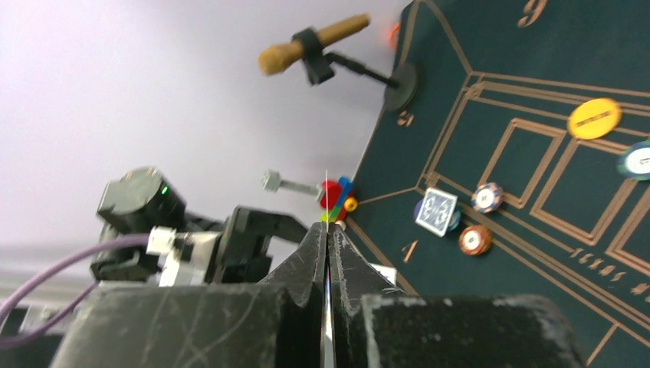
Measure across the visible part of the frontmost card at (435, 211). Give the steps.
Real size ≈ 6.4 cm
Edge pixels: (429, 229), (443, 192)
Size in pixels = √((443 − 429)² + (229 − 192)²) = 40 px
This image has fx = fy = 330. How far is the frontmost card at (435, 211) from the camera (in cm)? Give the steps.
Depth = focal length × real size / size in pixels = 330 × 6.4 / 40 = 52.8 cm
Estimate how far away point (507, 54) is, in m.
0.51
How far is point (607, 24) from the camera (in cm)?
39.1
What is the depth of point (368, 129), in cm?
81.2
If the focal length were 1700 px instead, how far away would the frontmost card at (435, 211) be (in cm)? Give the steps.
Depth = focal length × real size / size in pixels = 1700 × 6.4 / 40 = 272.0 cm
